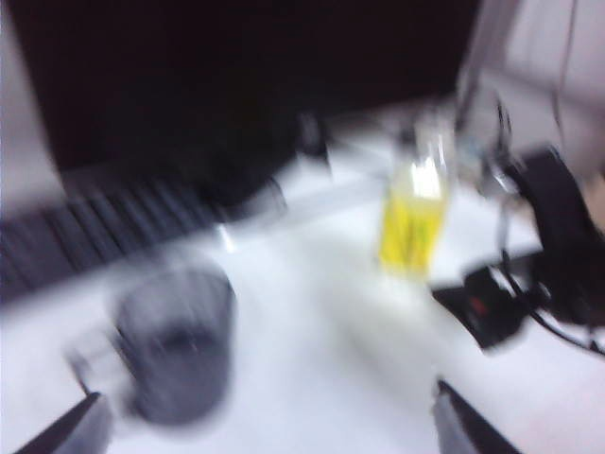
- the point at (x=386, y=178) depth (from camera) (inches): 24.0
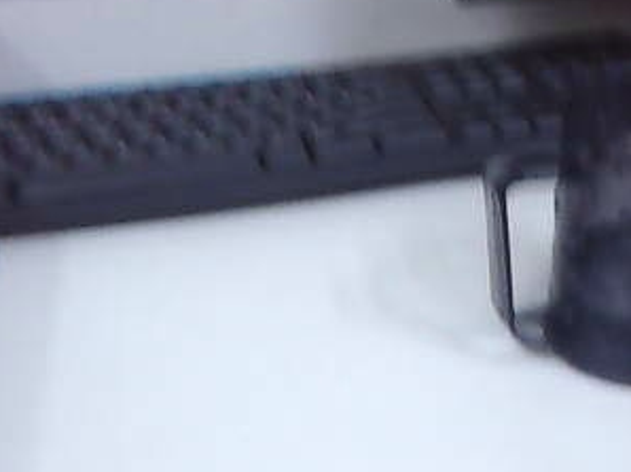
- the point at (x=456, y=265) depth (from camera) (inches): 16.8
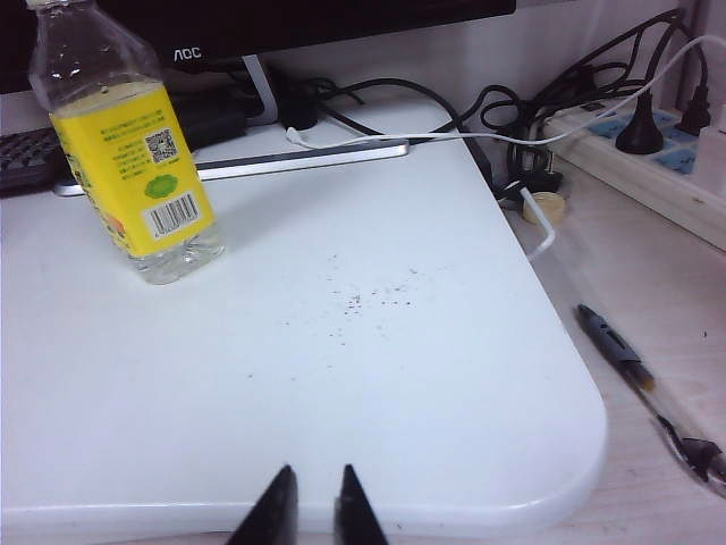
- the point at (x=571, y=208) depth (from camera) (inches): 17.0
